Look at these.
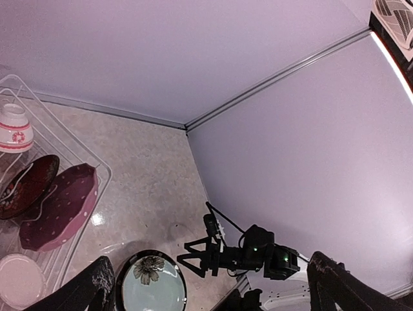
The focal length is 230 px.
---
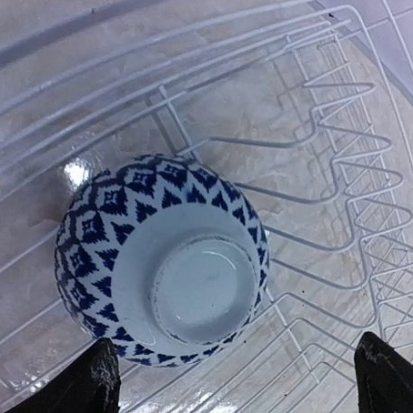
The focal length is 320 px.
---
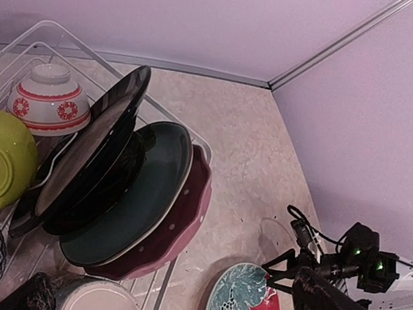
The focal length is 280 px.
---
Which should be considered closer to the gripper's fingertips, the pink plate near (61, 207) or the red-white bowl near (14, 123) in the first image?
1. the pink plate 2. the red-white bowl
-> 1
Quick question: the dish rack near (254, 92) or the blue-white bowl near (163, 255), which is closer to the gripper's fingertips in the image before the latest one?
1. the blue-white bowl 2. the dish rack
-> 1
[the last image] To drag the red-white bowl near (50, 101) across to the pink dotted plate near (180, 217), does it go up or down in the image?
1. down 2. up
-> 1
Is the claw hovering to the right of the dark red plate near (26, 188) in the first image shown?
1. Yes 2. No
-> 1
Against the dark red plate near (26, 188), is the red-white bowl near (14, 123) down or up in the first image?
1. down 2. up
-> 2
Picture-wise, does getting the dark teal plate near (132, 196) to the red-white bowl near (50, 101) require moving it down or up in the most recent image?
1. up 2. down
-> 1
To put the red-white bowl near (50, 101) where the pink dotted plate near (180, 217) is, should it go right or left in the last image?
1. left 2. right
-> 2
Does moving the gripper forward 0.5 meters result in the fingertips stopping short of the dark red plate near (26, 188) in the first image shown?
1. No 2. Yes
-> 1
